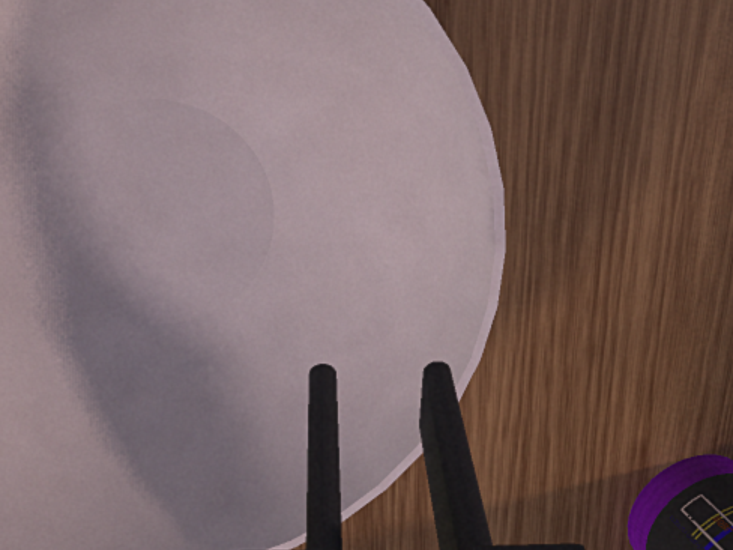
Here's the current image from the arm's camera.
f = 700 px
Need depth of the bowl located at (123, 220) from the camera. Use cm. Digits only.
23
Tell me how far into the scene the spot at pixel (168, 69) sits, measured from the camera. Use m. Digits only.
0.22
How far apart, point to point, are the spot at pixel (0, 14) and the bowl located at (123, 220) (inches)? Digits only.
3
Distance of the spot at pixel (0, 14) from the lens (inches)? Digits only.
7
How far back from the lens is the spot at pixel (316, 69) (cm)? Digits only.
22
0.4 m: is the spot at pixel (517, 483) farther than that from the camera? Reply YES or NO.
NO.
